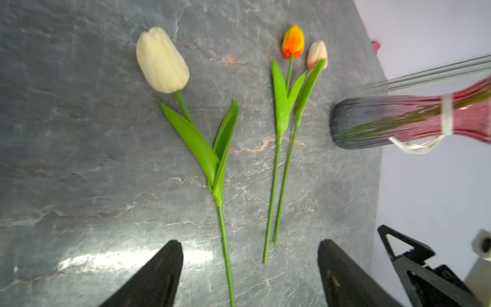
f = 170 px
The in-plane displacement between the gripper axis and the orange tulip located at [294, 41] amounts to 2.7 in right and 4.3 in up.
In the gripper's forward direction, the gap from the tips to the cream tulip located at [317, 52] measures 10.7 in.
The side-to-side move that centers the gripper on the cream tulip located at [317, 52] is 4.7 in right.
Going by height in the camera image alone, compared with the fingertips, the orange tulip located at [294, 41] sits higher.
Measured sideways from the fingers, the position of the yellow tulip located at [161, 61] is 2.7 in left.
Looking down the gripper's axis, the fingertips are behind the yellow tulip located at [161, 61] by 3.5 in.
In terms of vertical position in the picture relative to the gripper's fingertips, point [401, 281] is further down.
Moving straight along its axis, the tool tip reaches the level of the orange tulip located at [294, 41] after 9.0 in.
